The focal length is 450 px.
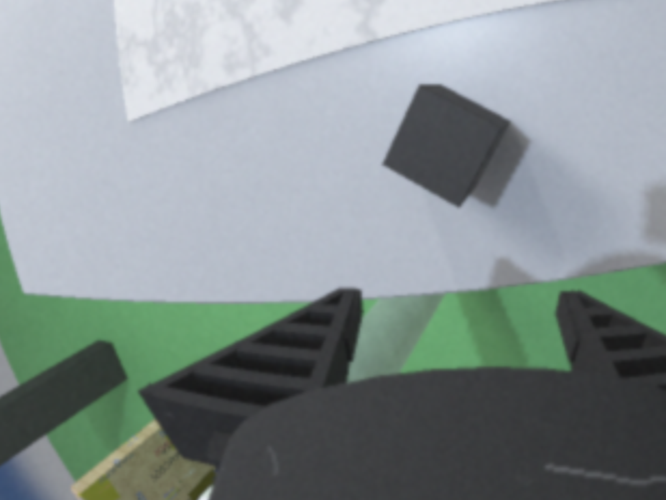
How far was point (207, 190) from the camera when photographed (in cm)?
25.1

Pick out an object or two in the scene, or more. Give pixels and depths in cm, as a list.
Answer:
- cube [445, 143]: 14.7 cm

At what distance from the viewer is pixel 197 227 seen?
0.869 ft

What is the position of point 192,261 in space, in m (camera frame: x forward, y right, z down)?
(0.277, -0.088, 0.010)

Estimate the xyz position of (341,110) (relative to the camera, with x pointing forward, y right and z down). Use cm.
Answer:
(19.6, 0.3, -6.2)

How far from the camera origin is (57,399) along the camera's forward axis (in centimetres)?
172.6

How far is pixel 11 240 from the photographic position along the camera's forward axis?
43.7cm

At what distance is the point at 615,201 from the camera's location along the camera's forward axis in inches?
6.05

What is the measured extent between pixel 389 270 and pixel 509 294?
0.921 meters

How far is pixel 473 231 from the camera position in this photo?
0.187m

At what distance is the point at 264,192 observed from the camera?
0.232 meters

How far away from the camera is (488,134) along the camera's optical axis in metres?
0.139
